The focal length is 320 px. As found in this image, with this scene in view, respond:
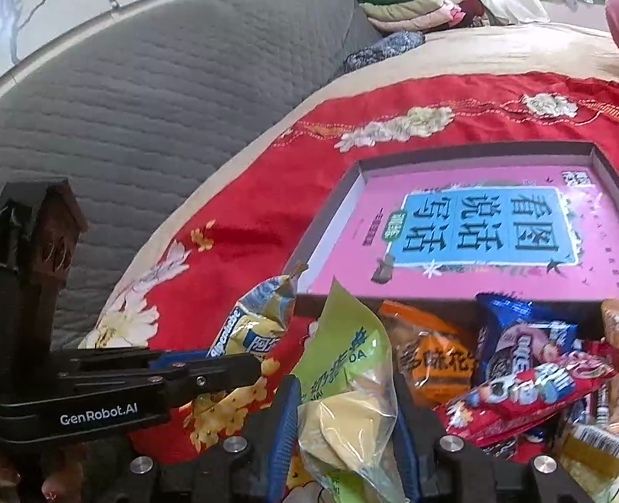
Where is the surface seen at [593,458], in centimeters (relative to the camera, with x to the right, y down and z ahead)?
(12.8, 8.8, 7.5)

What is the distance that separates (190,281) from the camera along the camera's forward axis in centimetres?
39.5

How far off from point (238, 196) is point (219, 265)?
0.519 feet

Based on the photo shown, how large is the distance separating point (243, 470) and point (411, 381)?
109 mm

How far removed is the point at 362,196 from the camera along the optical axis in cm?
37.6

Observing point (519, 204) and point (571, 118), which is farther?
point (571, 118)

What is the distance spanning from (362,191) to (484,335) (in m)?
0.265

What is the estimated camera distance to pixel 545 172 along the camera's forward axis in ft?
0.882

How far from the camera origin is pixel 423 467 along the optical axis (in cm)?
6.0

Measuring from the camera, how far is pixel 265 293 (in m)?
0.177

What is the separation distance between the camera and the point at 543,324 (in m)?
0.132

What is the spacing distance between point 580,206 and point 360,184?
0.261 meters

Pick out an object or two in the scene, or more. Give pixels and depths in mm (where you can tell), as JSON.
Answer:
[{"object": "green snack packet", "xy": [348, 379]}, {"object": "red packet", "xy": [539, 390], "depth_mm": 104}, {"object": "blue Oreo packet", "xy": [524, 338], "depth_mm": 136}, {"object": "orange packet", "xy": [436, 359], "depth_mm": 152}, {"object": "grey padded headboard", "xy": [116, 111], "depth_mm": 598}, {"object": "pink book", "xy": [482, 261], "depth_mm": 224}]

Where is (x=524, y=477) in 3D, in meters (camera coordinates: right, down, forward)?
(0.053, 0.055, 0.050)

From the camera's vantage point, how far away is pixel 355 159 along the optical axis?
45.9 cm

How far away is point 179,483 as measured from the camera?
5.9cm

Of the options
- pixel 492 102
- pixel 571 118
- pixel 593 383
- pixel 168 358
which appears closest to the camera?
pixel 593 383
